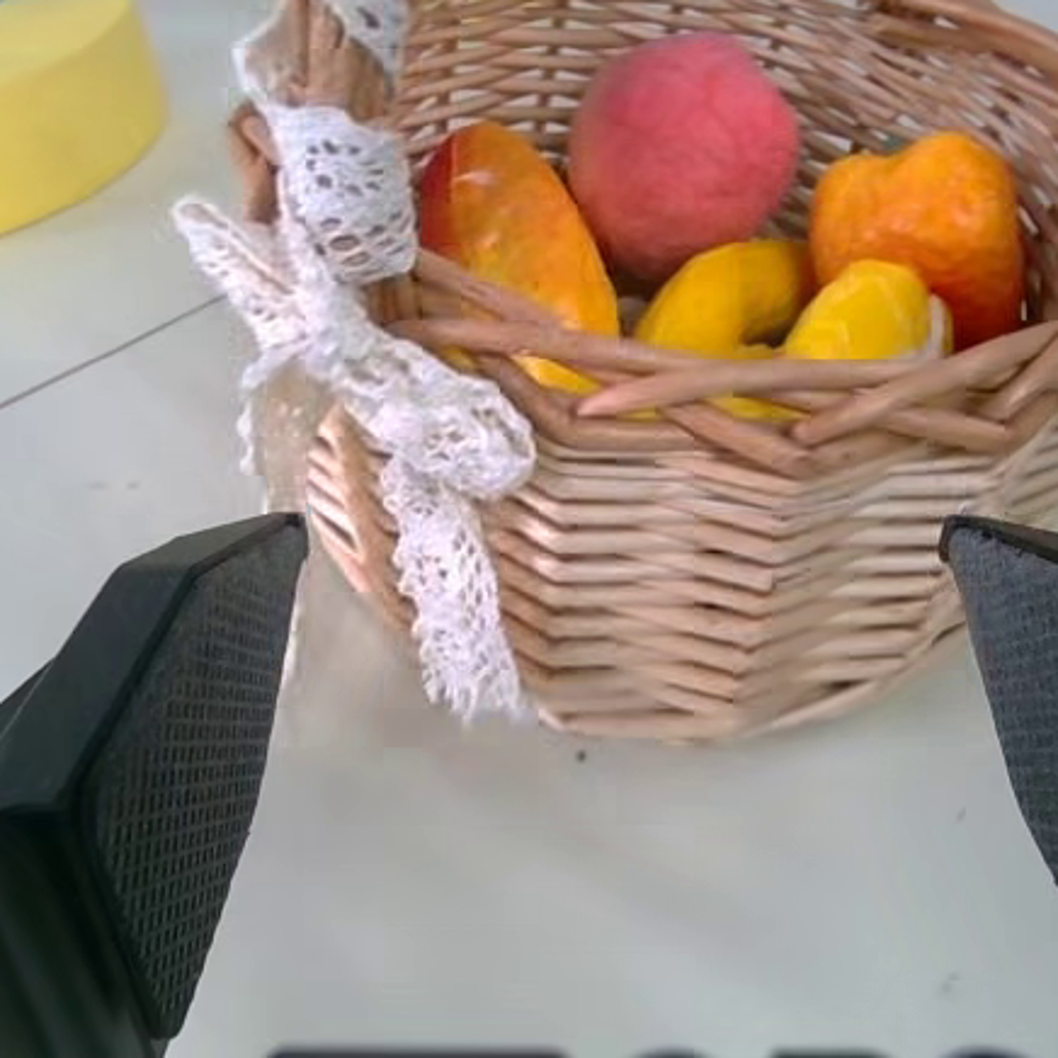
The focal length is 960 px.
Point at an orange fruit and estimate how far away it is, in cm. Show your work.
Pixel: (930, 207)
Edges: (811, 239), (1017, 239)
Apparent size = 1017 - 811 = 206 px
True size ≈ 4.8 cm
Depth = focal length × true size / apparent size = 960 × 4.8 / 206 = 22.4 cm
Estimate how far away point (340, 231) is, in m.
0.133
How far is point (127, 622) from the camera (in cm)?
7.1
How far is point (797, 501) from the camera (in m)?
0.145
